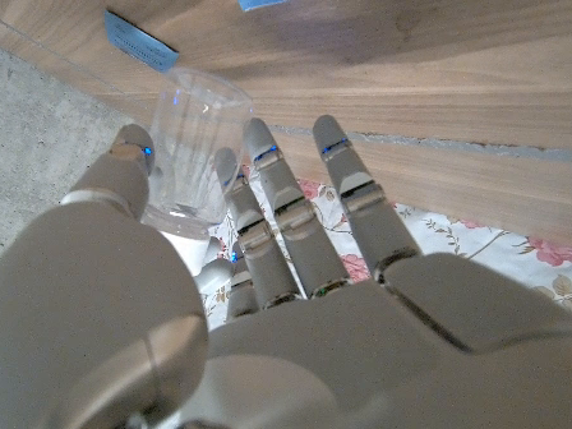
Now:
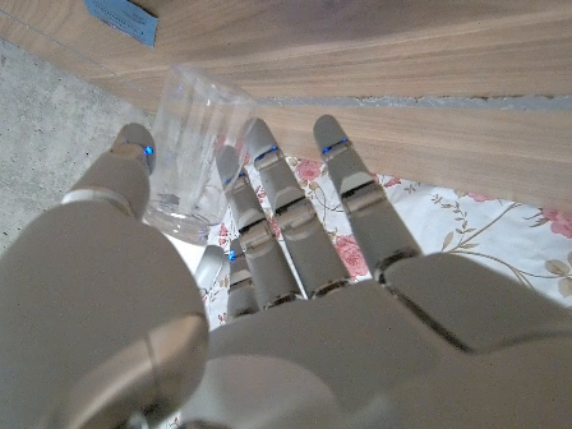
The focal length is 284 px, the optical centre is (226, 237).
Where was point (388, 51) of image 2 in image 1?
[398, 100]
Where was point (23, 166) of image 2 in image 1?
[24, 177]
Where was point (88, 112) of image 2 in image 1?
[91, 126]
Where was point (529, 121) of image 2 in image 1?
[521, 166]
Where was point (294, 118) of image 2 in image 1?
[299, 144]
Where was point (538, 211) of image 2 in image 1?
[524, 239]
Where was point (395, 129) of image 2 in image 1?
[396, 162]
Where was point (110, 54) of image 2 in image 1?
[122, 76]
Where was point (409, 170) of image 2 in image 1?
[405, 196]
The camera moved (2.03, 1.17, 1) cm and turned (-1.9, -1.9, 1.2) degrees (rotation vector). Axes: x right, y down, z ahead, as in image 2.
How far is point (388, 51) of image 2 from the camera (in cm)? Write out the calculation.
Same point in image 1: (398, 100)
Lens distortion: small, but non-square pixels can throw off triangulation
Depth by eye ~ 17.7 cm
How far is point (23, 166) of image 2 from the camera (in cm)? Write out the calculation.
Same point in image 1: (24, 177)
Lens distortion: small, but non-square pixels can throw off triangulation
Depth by eye ~ 64.7 cm
